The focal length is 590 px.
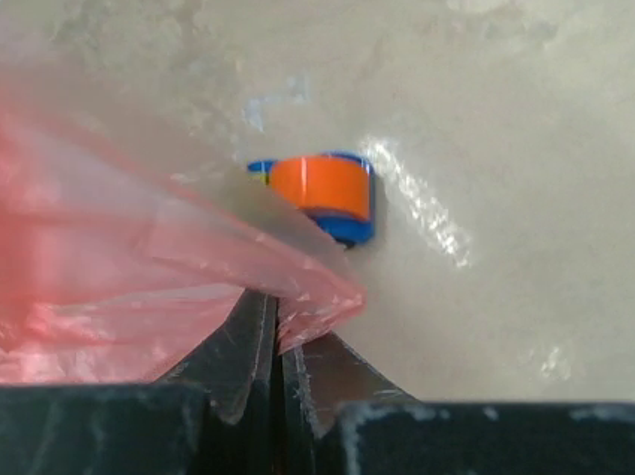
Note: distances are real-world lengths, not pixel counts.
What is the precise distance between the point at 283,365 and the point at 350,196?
26.5 cm

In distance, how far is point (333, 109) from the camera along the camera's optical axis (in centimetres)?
41.5

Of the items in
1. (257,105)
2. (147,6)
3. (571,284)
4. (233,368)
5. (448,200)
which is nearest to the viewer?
(233,368)

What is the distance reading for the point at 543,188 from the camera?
35.0 centimetres

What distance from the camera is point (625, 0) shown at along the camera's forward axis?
35.9 centimetres

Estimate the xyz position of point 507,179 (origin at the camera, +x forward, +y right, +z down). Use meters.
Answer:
(0.359, 0.114, -0.035)

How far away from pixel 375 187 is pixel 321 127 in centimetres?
6.3

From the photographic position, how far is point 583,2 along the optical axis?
0.368 metres

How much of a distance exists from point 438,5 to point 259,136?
156 millimetres

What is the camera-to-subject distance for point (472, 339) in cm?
34.4

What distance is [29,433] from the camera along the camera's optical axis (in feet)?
0.104

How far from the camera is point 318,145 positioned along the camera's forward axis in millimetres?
413

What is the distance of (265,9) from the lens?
0.461 metres

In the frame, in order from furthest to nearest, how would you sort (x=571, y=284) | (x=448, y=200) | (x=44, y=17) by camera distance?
1. (x=44, y=17)
2. (x=448, y=200)
3. (x=571, y=284)

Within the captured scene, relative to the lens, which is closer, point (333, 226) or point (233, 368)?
point (233, 368)

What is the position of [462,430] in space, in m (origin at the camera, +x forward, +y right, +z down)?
(0.033, 0.008, 0.011)

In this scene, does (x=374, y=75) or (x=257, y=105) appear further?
(x=257, y=105)

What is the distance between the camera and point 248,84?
44.9 centimetres

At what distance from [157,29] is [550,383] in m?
0.413

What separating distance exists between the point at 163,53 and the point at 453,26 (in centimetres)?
24.3

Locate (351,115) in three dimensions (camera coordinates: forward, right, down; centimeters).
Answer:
(40.9, 2.3, -8.5)

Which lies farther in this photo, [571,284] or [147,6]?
[147,6]

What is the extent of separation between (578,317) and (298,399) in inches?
11.41
